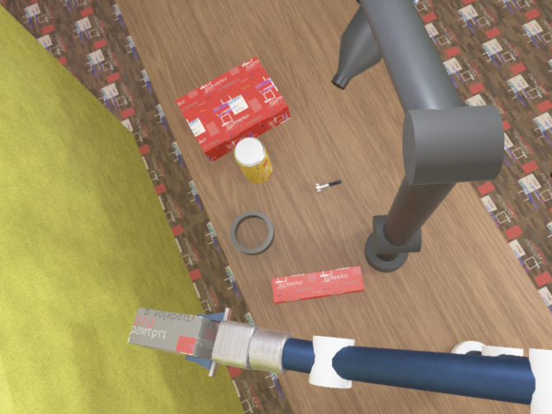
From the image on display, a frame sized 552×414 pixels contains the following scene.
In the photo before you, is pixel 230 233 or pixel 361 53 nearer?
pixel 361 53

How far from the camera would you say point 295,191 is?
1.05 meters

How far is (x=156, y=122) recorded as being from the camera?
2.01 m

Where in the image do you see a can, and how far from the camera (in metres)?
[253,160], 0.947 metres

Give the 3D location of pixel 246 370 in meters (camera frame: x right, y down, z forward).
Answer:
(-0.106, 0.599, 1.687)

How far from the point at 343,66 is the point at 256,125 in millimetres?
269

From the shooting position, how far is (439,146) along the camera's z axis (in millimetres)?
390

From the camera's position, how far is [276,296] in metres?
0.95

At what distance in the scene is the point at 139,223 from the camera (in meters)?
1.50

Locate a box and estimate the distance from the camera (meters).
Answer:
[317, 284], 0.945 meters

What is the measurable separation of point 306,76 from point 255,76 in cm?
13.6

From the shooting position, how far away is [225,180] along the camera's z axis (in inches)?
42.32

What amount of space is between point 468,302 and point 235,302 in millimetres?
1008

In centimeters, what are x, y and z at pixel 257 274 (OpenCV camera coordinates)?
(-4.0, 14.8, 100.6)

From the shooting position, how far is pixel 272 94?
1.05 meters

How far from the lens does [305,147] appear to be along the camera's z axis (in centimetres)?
107.1

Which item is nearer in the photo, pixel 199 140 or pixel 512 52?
pixel 199 140

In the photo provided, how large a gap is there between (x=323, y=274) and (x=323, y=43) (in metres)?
0.58

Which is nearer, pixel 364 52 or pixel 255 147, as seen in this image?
pixel 364 52
